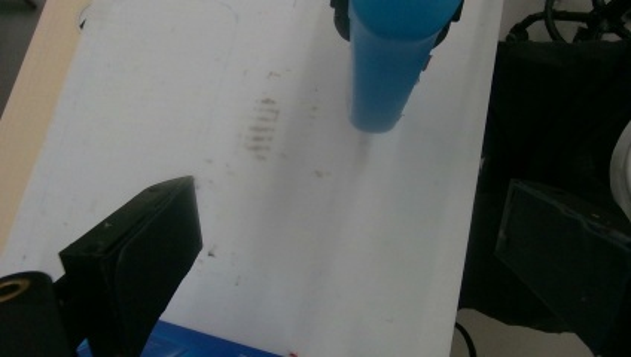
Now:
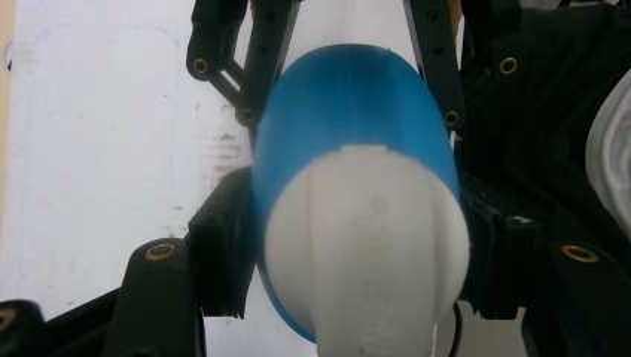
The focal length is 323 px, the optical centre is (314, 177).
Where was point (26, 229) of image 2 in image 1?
[57, 166]
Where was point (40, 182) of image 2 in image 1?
[83, 123]
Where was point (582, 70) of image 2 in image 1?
[606, 92]
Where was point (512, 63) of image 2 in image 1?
moved
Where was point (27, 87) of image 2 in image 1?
[94, 40]
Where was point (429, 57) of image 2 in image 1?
moved
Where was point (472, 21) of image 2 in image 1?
moved
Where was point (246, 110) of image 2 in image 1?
moved
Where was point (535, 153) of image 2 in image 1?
[558, 167]
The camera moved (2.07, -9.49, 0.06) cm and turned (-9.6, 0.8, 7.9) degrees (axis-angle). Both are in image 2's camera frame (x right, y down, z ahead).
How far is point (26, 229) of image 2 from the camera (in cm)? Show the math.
In image 1: (57, 166)
Lens distortion: small
With the camera's turn undone = (57, 166) rotated by (9.6, -0.8, -7.9) degrees = (44, 148)
Disparity in y = 148 - 229 = -81 px
Pixels from centre = 148 - 177 = -29 px
Depth = (focal length * move down - pixels from centre * move ahead) / disparity = (323 * (-9.49) - (-29) * 0.06) / (-81) = (-3065.27 - (-1.74)) / (-81) = -3063.53 / (-81) = 37.8 cm
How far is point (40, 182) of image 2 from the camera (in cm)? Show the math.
In image 1: (83, 123)
Lens distortion: small
With the camera's turn undone = (83, 123) rotated by (9.6, -0.8, -7.9) degrees = (59, 99)
Disparity in y = 99 - 182 = -83 px
Pixels from centre = 99 - 177 = -78 px
Depth = (focal length * move down - pixels from centre * move ahead) / disparity = (323 * (-9.49) - (-78) * 0.06) / (-83) = (-3065.27 - (-4.68)) / (-83) = -3060.59 / (-83) = 36.9 cm
